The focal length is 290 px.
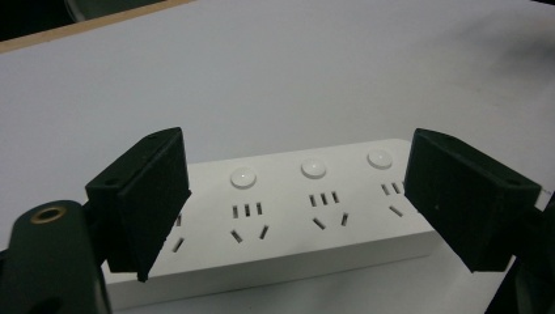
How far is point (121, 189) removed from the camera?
6.7 centimetres

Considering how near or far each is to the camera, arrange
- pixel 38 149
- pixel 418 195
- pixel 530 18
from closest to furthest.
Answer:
pixel 418 195 < pixel 38 149 < pixel 530 18

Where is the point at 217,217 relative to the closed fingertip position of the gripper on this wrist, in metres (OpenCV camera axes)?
(-0.042, 0.030, 0.039)

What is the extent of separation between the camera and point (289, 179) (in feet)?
0.551

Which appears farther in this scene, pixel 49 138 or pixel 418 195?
pixel 49 138

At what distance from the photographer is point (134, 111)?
10.50 inches

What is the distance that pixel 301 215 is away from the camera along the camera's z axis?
151 mm

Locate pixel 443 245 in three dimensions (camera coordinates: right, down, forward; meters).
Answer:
(0.099, 0.053, 0.169)

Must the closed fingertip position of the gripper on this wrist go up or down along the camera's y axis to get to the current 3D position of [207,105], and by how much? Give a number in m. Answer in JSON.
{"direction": "up", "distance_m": 0.052}

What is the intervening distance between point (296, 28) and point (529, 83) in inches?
10.87

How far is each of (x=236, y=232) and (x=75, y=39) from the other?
40.1cm

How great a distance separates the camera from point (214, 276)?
0.138 meters

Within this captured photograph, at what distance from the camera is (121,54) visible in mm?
351

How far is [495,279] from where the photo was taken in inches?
6.12

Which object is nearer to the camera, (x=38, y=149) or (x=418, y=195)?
(x=418, y=195)

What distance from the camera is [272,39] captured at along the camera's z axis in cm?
37.1

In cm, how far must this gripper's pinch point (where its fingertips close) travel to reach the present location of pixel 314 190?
5.5

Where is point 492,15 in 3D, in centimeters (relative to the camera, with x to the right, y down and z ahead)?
(31.9, -21.1, 41.8)

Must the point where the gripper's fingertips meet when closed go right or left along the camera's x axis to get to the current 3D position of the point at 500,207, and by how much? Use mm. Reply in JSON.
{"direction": "right", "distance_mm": 43}

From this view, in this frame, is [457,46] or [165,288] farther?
[457,46]

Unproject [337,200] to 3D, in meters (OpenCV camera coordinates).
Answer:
(0.033, 0.024, 0.157)

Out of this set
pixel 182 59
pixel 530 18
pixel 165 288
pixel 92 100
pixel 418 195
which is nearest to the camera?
pixel 418 195

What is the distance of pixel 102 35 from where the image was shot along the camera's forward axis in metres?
0.389

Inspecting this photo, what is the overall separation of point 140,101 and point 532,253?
11.77 inches

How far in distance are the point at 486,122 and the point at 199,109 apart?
25.8 centimetres

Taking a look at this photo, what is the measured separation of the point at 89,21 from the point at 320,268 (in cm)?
50.2

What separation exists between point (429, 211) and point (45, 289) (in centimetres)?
9.7
